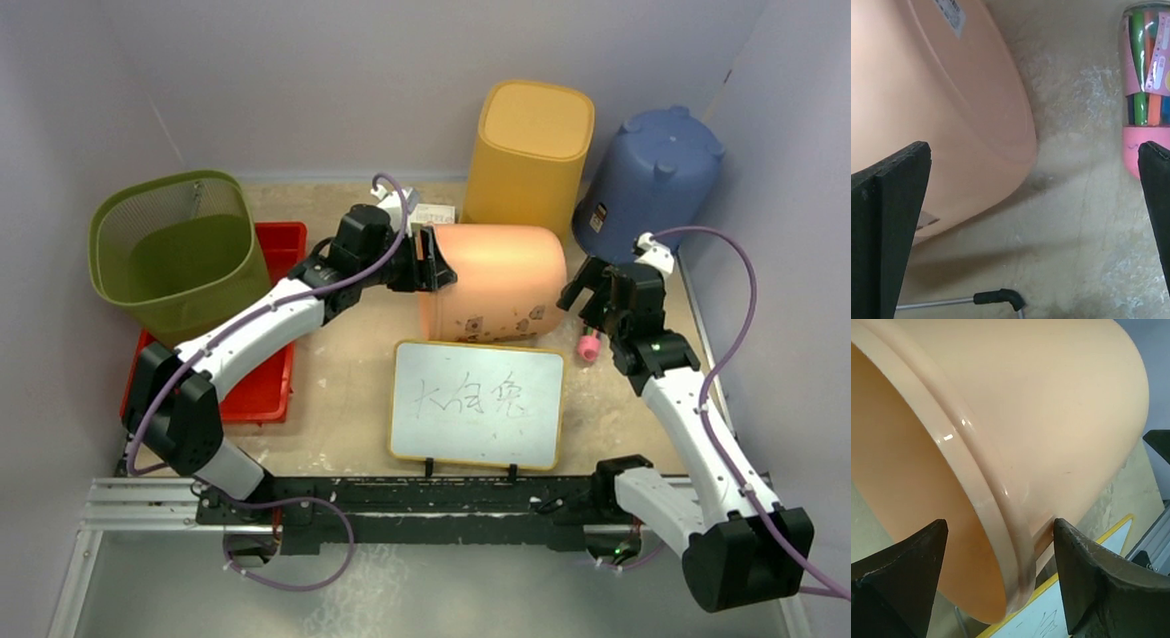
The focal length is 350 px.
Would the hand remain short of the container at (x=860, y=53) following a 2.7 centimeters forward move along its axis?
Yep.
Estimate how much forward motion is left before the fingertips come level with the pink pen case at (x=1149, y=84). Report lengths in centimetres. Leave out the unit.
9.7
